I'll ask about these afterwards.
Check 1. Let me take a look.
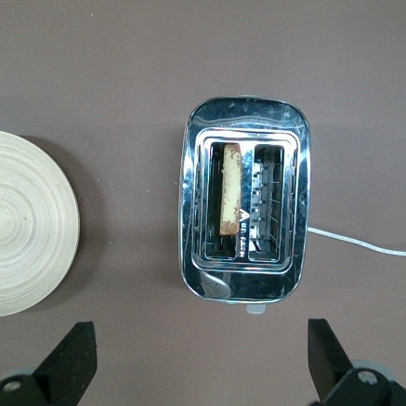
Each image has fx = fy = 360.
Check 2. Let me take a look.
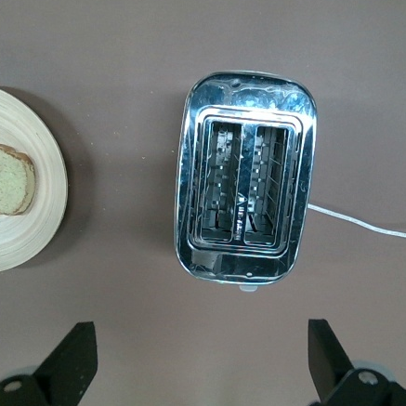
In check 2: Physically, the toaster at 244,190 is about 25 centimeters in length.
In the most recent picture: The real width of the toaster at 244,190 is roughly 15 centimeters.
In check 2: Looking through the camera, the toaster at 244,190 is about 42 centimeters away.
